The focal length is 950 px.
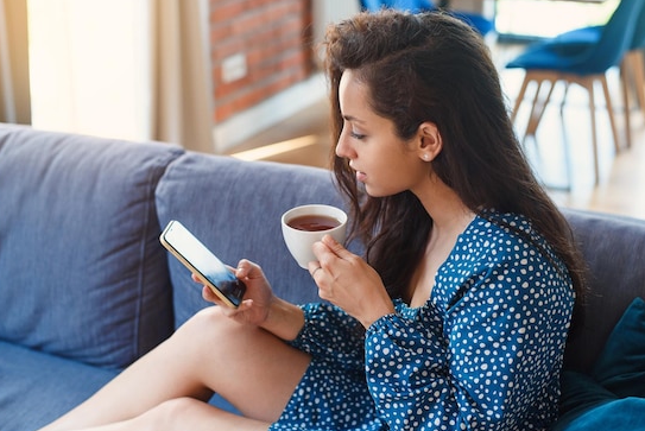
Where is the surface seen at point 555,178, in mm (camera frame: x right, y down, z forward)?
(940, -149, 3852)

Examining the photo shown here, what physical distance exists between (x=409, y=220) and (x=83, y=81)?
1.79 m

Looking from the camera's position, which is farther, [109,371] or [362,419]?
[109,371]

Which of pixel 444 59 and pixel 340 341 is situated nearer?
pixel 444 59

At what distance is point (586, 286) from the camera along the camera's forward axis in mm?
1527

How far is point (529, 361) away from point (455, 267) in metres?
0.17

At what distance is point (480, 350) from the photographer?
1.31 meters

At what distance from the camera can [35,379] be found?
1.92m

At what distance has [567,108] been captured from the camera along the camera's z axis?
4633 millimetres

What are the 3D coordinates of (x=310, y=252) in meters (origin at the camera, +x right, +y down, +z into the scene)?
(-0.02, 0.06, 1.47)

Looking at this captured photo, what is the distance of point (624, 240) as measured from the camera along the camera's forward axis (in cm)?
159

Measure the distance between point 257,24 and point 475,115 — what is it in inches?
122

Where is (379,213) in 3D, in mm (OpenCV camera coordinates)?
(100, -4, 1678)

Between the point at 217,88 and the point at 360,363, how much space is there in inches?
103

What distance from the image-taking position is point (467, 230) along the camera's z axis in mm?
1422

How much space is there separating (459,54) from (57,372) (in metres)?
1.08

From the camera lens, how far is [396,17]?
1448mm

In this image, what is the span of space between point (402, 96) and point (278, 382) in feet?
1.78

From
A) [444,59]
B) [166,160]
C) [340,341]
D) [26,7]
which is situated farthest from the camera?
[26,7]

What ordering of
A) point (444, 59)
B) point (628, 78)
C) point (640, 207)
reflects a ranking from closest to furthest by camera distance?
point (444, 59)
point (640, 207)
point (628, 78)

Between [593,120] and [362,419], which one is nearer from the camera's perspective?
[362,419]

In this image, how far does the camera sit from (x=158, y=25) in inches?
141

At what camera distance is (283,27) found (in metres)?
4.57
